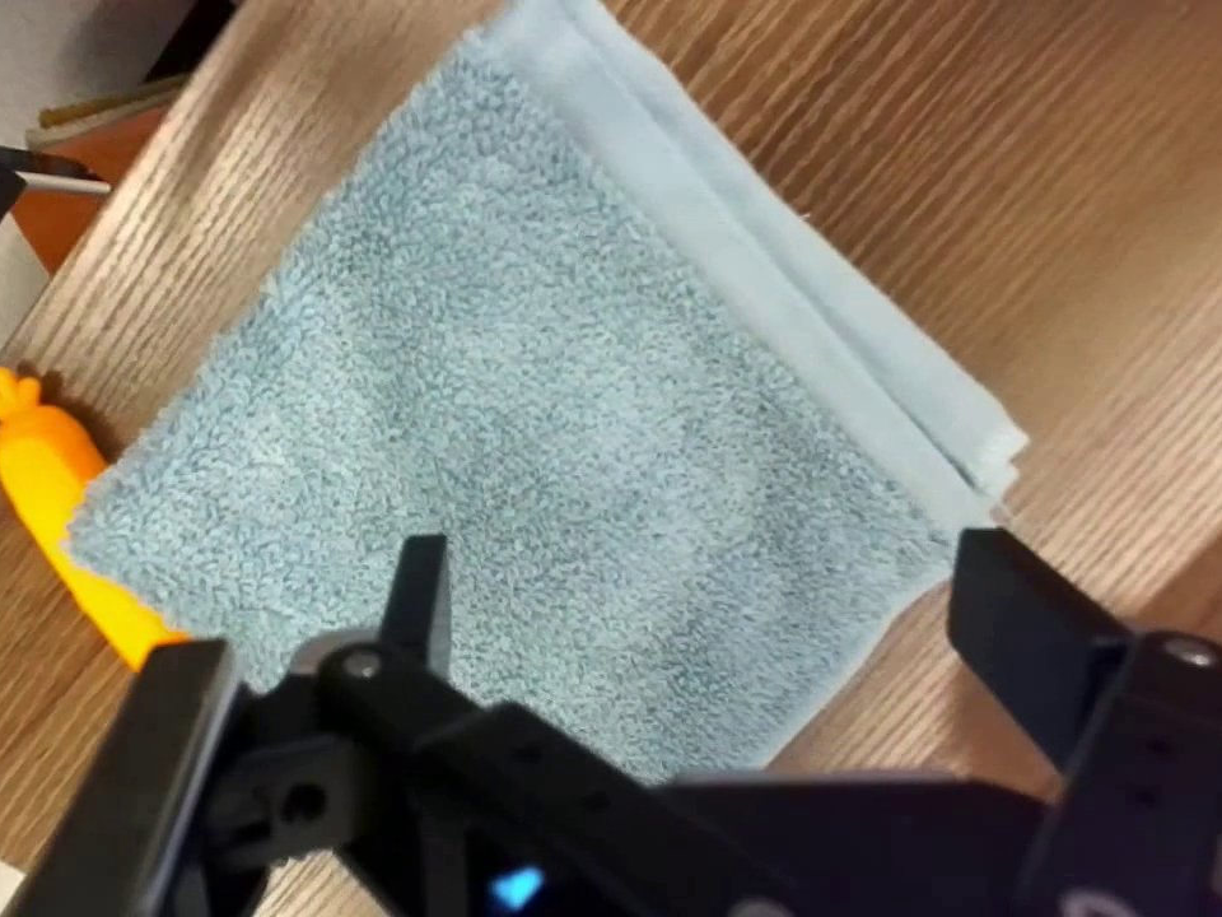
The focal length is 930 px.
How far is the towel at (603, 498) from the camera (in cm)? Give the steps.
True size: about 19.7 cm
Opposite edges: (290, 244), (836, 687)
Size in the image = sqrt((836 - 290)^2 + (687 - 244)^2) = 703 px
Distance = focal length * true size / size in the image = 930 * 19.7 / 703 = 26.1 cm
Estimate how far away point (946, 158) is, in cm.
23.9
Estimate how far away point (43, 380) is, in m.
0.23
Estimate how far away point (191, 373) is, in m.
0.24
